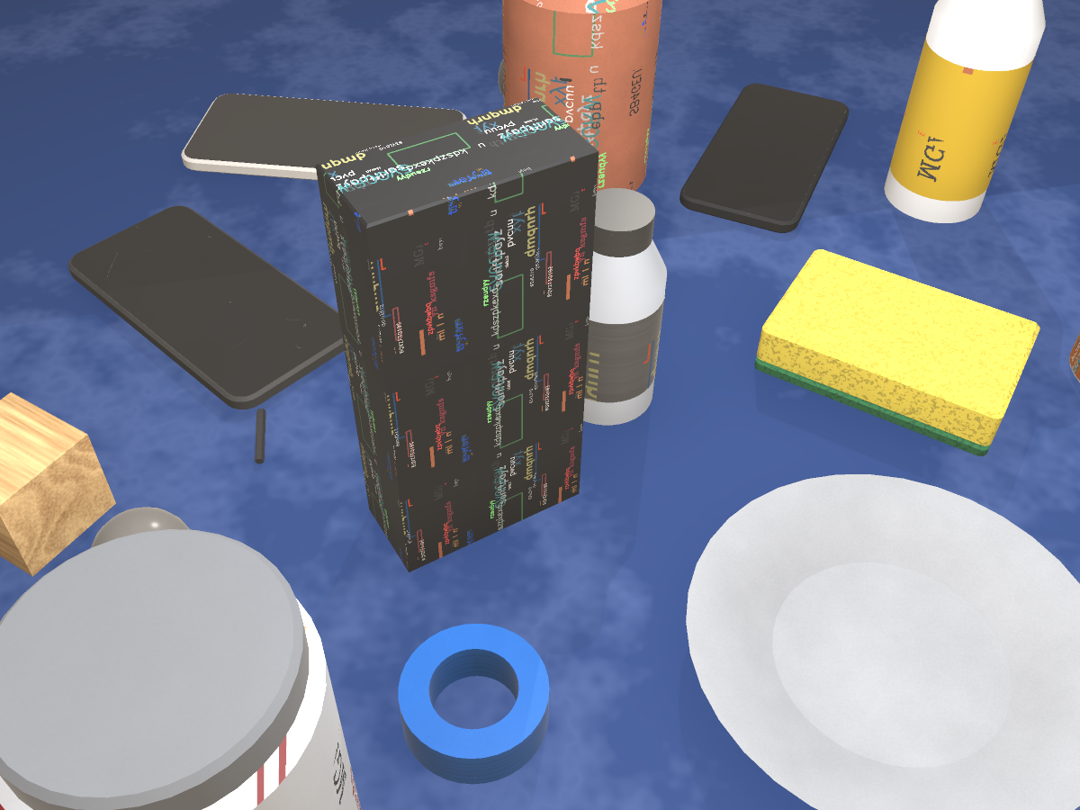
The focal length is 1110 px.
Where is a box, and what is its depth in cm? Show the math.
Pixel: (465, 320)
Endpoints: (345, 354), (588, 316)
Span in pixels = √((588 − 345)² + (354 − 316)²) = 246 px
Actual span ≈ 9.0 cm
Depth = focal length × actual span ÷ span in pixels = 1110 × 9.0 ÷ 246 = 40.6 cm
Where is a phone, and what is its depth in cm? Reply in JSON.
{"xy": [211, 305], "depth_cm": 55.4}
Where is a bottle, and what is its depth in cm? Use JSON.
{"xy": [623, 309], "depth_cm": 46.1}
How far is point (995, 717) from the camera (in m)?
0.405
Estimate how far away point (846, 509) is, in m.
0.460
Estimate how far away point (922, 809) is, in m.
0.370
